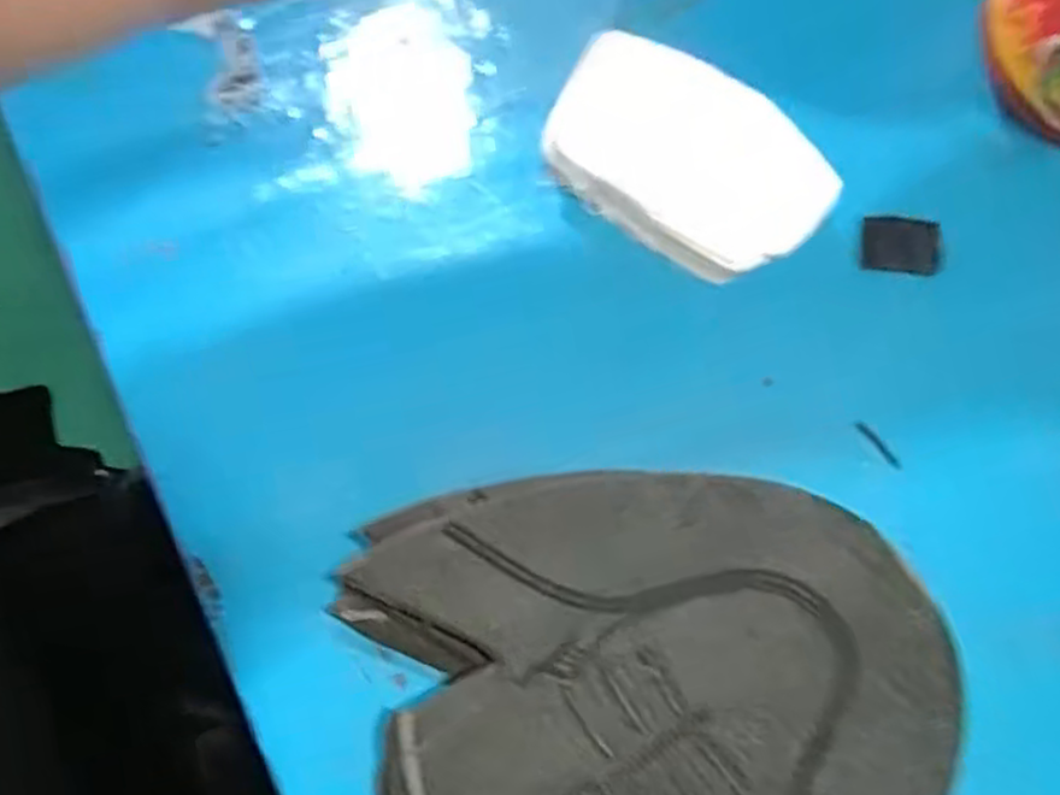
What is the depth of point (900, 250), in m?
0.306
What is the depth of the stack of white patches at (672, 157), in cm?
31.1
